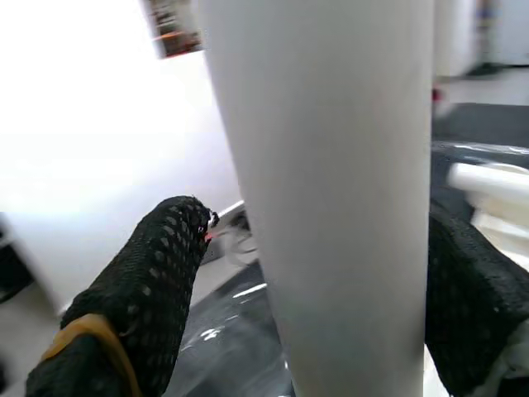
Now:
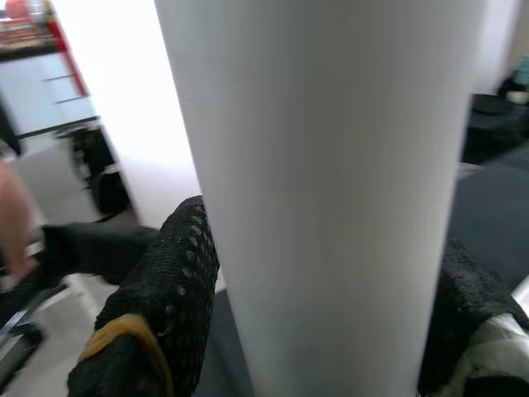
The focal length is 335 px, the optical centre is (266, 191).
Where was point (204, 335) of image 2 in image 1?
on the gripper
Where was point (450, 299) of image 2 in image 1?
on the gripper
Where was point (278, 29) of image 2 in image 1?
out of view
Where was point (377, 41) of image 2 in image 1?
out of view
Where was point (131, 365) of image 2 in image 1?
on the gripper
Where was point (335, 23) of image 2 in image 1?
out of view
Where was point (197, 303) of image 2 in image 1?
on the gripper
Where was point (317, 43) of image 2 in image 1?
out of view
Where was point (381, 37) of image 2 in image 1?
out of view
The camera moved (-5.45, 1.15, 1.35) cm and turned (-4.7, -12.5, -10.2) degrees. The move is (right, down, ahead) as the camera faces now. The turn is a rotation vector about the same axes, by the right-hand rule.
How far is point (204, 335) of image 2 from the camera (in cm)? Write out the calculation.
Match in image 1: it moves with the camera, so can't triangulate
Estimated depth ≈ 6.5 cm
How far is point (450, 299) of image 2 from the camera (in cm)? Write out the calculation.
Match in image 1: it moves with the camera, so can't triangulate
Estimated depth ≈ 5.7 cm
